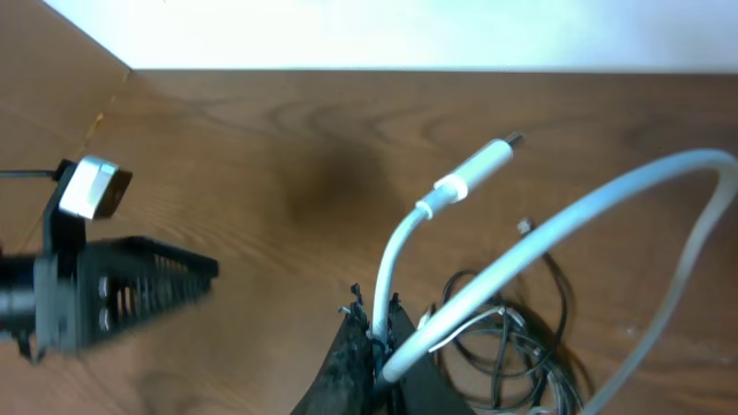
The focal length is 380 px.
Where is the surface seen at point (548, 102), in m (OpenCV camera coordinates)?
(0.232, -0.132, 0.473)

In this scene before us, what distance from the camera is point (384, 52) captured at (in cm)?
55.4

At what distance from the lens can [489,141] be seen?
1.589 feet

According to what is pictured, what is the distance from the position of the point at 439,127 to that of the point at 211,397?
1.575ft

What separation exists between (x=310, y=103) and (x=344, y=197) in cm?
19.9

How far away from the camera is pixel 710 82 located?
1.343ft

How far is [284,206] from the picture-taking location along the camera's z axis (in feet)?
1.881

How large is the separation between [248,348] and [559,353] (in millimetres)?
380

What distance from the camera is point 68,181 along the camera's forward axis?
262 millimetres

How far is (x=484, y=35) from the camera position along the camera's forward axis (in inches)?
18.06

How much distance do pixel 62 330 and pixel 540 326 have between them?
403 millimetres

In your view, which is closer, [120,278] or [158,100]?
[120,278]

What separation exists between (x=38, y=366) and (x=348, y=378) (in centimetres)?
85.3

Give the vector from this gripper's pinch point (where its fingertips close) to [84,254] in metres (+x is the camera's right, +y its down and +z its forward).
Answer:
(-0.189, -0.002, 0.154)

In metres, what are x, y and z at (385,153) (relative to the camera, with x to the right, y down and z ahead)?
(0.029, -0.075, 0.538)

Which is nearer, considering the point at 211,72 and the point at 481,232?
the point at 481,232

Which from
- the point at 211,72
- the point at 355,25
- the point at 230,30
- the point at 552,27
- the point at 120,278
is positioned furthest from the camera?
the point at 211,72

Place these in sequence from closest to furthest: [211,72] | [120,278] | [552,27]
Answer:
[120,278] < [552,27] < [211,72]

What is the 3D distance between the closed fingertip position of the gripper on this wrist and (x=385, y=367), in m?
0.027

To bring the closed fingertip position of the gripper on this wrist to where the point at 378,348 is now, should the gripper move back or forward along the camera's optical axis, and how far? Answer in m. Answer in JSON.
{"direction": "back", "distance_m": 0.017}

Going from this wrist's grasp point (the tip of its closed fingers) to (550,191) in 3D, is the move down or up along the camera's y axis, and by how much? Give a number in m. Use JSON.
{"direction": "up", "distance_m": 0.051}

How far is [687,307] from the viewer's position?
1.132ft

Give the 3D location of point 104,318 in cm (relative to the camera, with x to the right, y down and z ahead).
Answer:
(-16.9, 7.3, 24.0)

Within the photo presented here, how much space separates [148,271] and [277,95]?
48.2 cm

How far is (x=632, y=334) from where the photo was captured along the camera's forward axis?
0.353m

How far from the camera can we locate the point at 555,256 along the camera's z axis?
0.404 meters

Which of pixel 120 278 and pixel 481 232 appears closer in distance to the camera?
pixel 120 278
